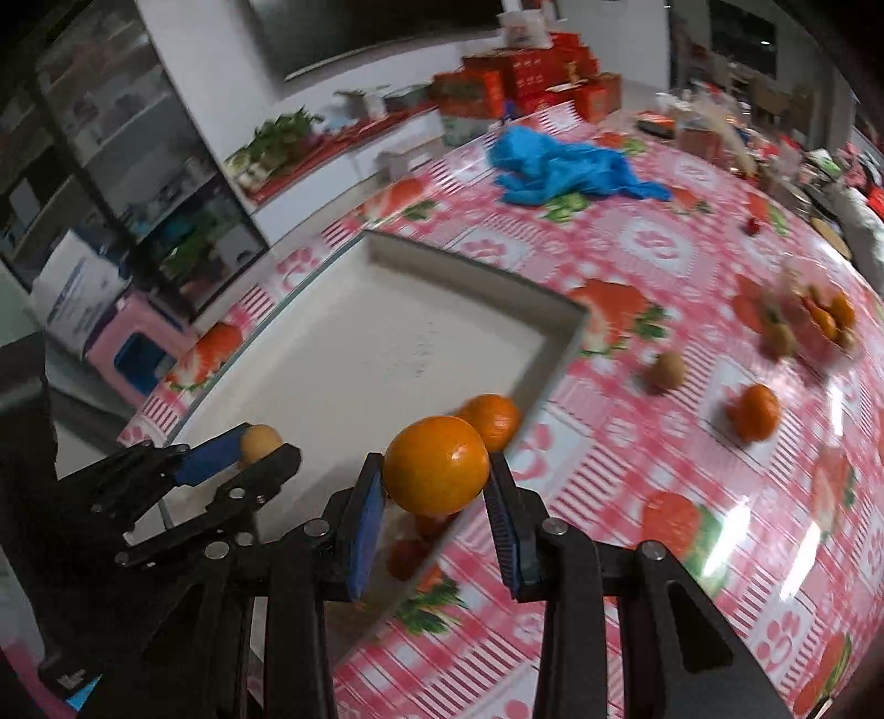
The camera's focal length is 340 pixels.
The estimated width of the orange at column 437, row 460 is 3 cm.
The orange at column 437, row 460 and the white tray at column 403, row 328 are 17 cm apart.
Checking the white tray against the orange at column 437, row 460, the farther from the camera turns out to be the white tray.
